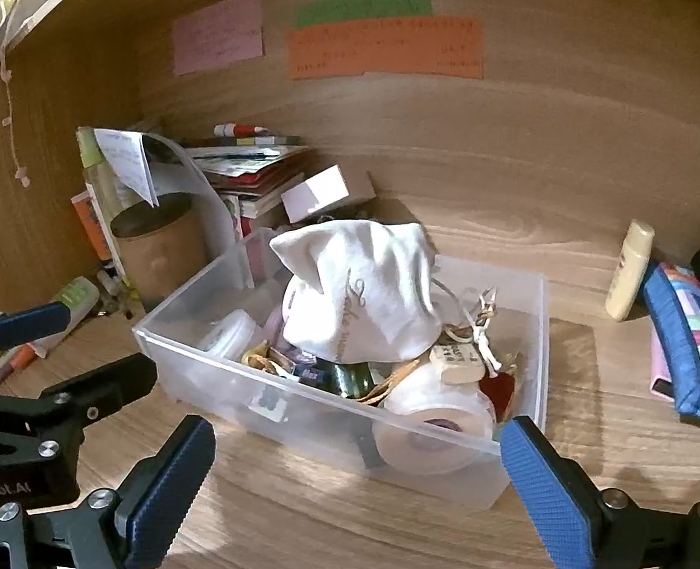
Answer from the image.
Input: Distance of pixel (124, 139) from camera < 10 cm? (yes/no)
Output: No.
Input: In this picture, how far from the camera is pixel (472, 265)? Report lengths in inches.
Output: 11.0 in from the camera.
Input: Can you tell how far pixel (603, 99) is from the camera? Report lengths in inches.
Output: Maybe 10.1 in.
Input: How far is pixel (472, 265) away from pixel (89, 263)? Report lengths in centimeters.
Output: My estimate is 46.4 cm.
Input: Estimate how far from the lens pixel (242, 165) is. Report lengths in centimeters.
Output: Pixel (242, 165) sits about 32.8 cm away.
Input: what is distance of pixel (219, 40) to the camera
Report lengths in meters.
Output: I'd estimate 0.365 m.
